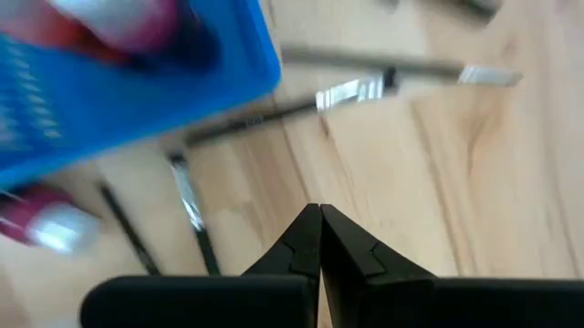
The camera sees the point at [261, 62] at a depth of 13 centimetres.
The front-to-back separation from the point at [319, 28] back to the point at [57, 290] is 3 centimetres.
The segment joining the point at [510, 169] and the point at [261, 62] has a length of 17 centimetres.
Looking at the point at [492, 53] and the point at [24, 281], the camera sits closer to the point at [492, 53].
The distance of the point at [92, 135] from the point at [57, 290] is about 11 centimetres.
The distance from the camera to the point at [510, 169] is 18 centimetres.
